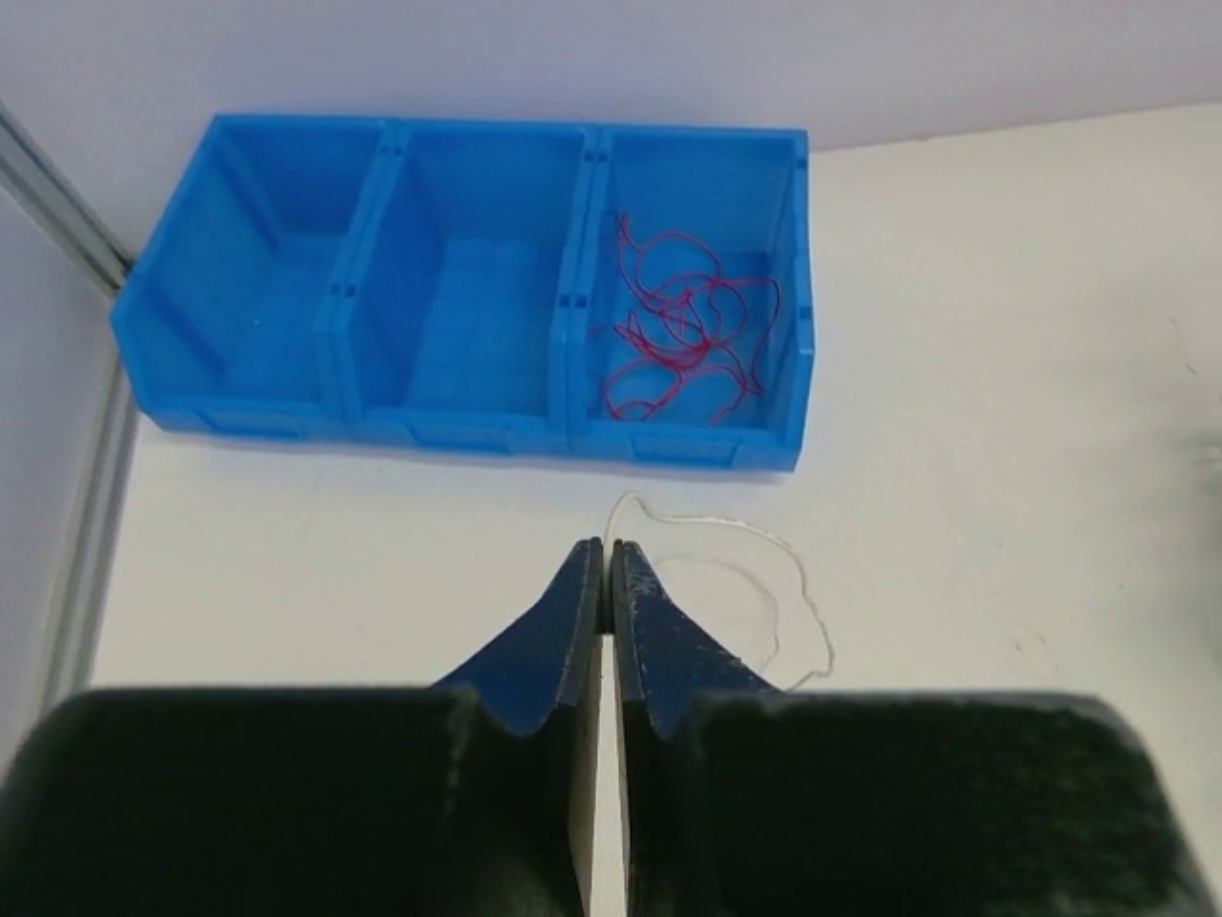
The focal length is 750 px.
A ruler laid along the blue plastic bin seen at [350, 277] would read about 45 centimeters.
